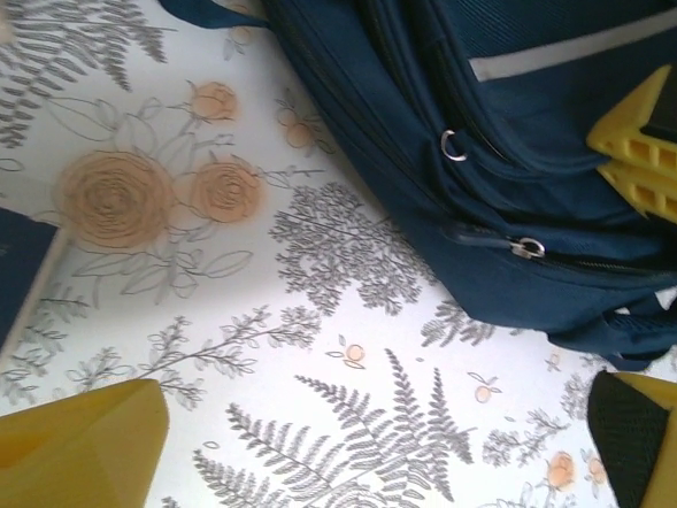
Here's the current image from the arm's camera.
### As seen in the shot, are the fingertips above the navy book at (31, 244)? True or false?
false

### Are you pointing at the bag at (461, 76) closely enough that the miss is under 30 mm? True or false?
false

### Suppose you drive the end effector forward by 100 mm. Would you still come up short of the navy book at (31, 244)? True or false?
false

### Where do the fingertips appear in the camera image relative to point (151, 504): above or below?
above

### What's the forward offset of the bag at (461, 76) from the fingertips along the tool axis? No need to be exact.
111 mm

